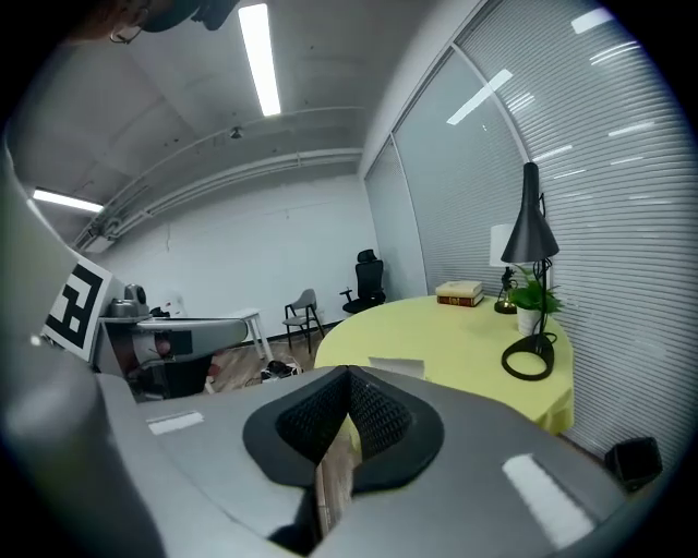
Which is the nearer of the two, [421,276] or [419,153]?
[419,153]

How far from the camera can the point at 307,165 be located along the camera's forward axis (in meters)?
2.22

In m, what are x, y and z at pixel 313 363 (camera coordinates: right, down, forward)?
(-0.417, 0.976, 1.774)

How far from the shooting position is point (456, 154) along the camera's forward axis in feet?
2.80

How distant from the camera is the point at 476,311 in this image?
671 mm

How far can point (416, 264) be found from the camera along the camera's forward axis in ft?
5.54

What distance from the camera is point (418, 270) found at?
167.4cm

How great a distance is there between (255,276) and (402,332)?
2542 millimetres

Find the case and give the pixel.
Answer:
(395, 370)

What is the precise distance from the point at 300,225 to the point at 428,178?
2.00 metres

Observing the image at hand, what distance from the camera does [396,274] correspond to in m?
2.20

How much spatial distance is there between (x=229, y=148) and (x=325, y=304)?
10.538 feet

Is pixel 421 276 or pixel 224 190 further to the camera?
pixel 224 190

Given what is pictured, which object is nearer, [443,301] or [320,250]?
[443,301]

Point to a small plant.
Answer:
(533, 300)

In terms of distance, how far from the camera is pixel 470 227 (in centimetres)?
94.4

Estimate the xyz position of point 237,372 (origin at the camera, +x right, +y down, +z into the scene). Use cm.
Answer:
(-144.7, 119.6, 172.2)

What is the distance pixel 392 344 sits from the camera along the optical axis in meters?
0.59

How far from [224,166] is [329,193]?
1921 mm
